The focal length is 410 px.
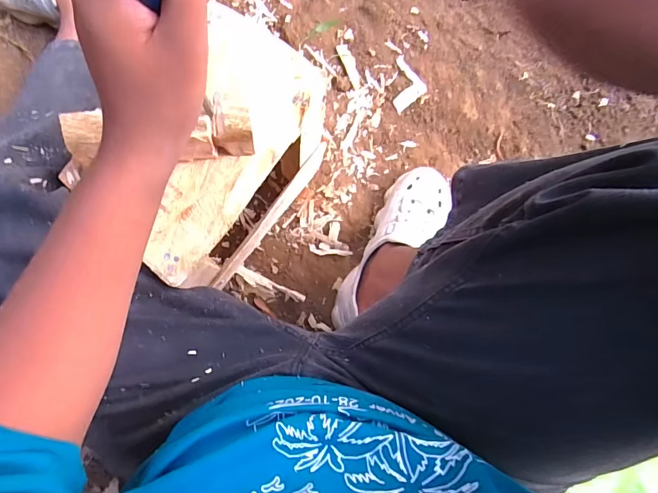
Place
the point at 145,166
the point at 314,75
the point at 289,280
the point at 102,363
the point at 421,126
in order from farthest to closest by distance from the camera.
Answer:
the point at 421,126, the point at 289,280, the point at 314,75, the point at 102,363, the point at 145,166

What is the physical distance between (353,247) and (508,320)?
1.208 ft

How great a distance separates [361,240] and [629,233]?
438 mm

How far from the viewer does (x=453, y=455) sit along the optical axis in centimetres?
27.0

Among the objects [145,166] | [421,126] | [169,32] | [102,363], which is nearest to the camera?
[169,32]

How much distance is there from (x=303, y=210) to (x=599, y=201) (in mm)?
440

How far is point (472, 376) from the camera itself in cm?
31.7

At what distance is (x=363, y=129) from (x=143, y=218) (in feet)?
1.697

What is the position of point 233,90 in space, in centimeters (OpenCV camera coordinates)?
(-9.2, -14.8, 38.2)

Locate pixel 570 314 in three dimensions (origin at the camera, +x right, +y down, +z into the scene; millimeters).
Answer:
(151, 43, 274)

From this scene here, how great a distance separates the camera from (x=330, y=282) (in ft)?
2.103

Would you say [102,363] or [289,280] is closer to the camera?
[102,363]

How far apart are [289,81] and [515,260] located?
11.24 inches

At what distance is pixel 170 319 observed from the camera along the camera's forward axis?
403mm

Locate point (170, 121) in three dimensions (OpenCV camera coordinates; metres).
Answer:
(-0.091, -0.071, 0.226)

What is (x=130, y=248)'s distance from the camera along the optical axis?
25.0 cm

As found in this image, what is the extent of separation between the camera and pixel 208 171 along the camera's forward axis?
408mm

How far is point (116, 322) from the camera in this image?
10.32 inches

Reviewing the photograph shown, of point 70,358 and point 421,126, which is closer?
point 70,358

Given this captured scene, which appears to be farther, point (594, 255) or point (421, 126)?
point (421, 126)

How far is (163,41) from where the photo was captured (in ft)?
0.681

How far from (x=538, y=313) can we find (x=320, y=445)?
170mm

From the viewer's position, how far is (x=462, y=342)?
320 millimetres
